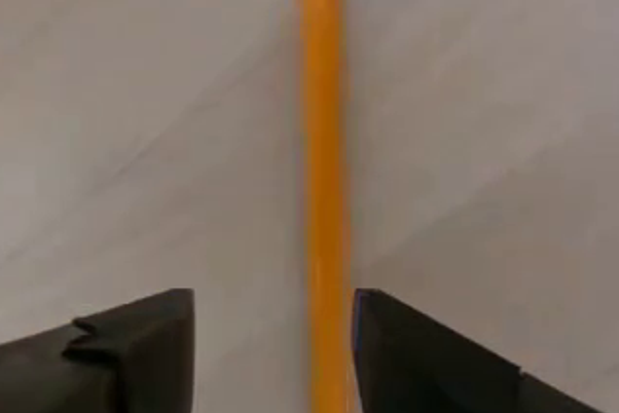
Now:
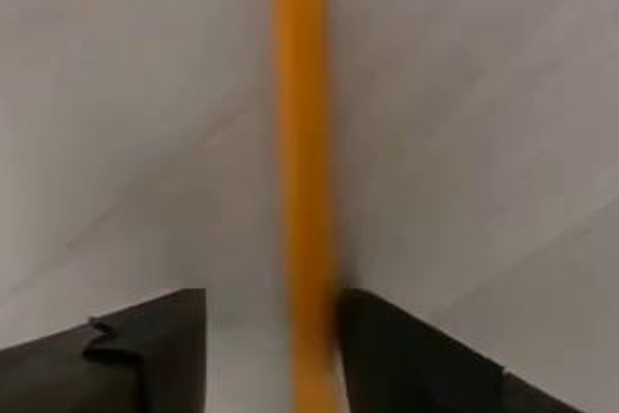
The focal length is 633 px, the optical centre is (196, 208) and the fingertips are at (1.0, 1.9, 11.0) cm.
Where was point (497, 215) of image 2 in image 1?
[478, 139]
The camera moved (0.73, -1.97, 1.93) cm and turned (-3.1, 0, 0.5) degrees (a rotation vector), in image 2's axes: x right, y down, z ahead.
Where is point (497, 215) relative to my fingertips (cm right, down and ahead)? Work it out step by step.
Same point in image 1: (478, 139)
Lens distortion: small
Without the rotation = (478, 139) rotated by (3.1, 0, -0.5) degrees = (479, 102)
Parallax in y = 102 - 215 = -113 px
Pixels from centre = 102 - 208 = -106 px
Depth = (focal length * move down - pixels from centre * move ahead) / parallax = (633 * (-1.97) - (-106) * 1.93) / (-113) = (-1247.01 - (-204.58)) / (-113) = -1042.43 / (-113) = 9.2 cm
Right of the camera = (x - centre x) * depth / focal length = (497 - 196) * 9.2 / 633 = 4.4 cm
Down from the camera = (y - centre y) * depth / focal length = (215 - 208) * 9.2 / 633 = 0.1 cm
Offset = (right, down, depth) - fingertips = (4.4, 0.1, 9.2) - (1.0, 1.9, 11.0) = (3.4, -1.8, -1.8) cm
If I closed now, would that point be between the fingertips? no
